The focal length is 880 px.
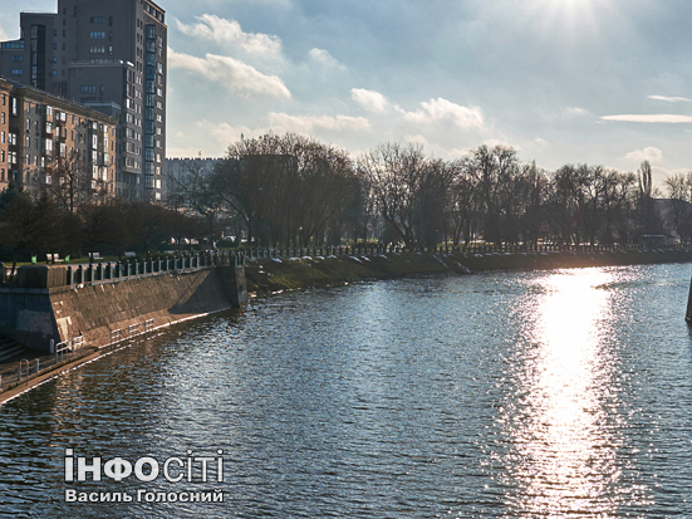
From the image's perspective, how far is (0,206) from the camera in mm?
71359

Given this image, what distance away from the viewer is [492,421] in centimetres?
3522

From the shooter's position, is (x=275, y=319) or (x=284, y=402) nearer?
(x=284, y=402)

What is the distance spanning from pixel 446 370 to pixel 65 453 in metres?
24.0

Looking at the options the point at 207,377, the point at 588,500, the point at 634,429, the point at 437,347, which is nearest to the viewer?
the point at 588,500

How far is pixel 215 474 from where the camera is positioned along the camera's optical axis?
2652 centimetres

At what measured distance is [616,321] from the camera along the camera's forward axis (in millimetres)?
72978

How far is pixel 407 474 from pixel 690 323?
50.1 metres

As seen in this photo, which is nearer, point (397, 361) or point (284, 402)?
point (284, 402)

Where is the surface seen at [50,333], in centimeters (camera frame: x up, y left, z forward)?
(-398, 1574, 4563)

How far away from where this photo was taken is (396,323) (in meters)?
67.6

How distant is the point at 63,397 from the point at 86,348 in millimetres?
12023

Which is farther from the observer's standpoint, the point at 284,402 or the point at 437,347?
the point at 437,347

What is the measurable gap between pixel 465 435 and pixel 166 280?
39.2 m

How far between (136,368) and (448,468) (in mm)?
20836

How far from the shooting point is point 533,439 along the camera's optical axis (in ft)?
107

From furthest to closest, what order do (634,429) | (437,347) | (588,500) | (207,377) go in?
1. (437,347)
2. (207,377)
3. (634,429)
4. (588,500)

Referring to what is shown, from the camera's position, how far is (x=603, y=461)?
98.4 feet

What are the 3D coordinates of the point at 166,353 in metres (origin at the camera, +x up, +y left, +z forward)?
(-5.37, 10.28, 49.56)

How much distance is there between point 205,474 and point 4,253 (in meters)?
48.8

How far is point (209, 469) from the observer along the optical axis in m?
27.0

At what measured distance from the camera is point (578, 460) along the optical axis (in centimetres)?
3013

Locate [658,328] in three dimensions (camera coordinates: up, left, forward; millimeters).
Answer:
(-4976, -22604, 68340)
